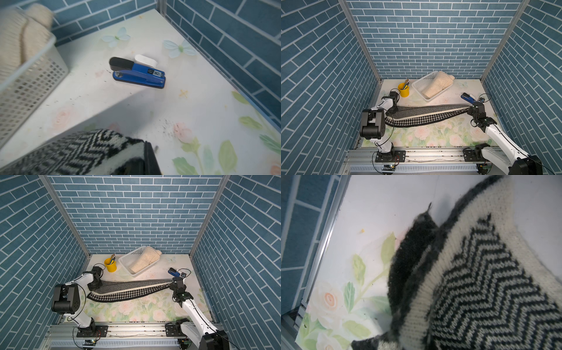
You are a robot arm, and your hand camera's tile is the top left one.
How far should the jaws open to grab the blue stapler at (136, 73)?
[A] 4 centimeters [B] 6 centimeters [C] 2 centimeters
[B] 6 centimeters
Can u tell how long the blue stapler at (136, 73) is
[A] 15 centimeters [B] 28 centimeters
[A] 15 centimeters
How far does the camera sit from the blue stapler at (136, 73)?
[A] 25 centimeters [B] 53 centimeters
[A] 25 centimeters
